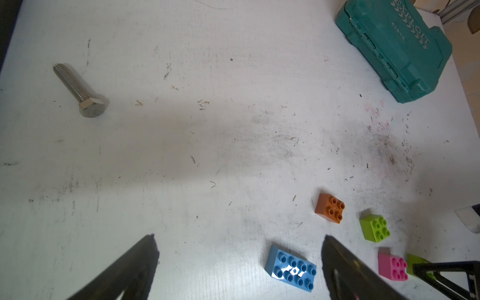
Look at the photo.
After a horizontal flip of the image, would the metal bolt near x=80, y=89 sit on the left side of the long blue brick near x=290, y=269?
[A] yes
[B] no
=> [B]
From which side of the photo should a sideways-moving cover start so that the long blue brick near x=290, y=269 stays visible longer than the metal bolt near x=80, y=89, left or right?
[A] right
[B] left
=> [B]
